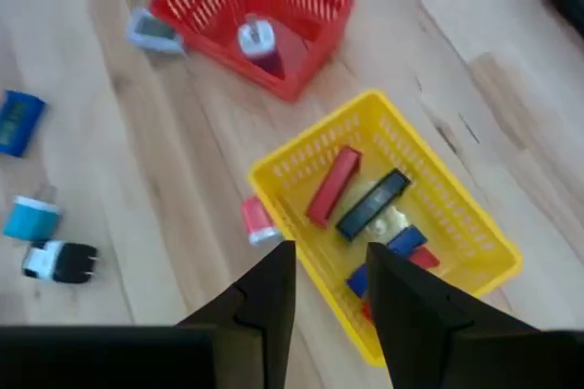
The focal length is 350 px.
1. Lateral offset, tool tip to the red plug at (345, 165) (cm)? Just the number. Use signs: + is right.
2.4
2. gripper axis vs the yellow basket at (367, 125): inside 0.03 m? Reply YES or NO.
NO
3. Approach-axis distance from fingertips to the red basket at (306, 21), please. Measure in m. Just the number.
0.282
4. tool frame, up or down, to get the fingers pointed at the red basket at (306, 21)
up
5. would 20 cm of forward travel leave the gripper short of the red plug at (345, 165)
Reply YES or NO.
NO
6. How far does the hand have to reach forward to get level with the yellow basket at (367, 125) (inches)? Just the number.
7.3
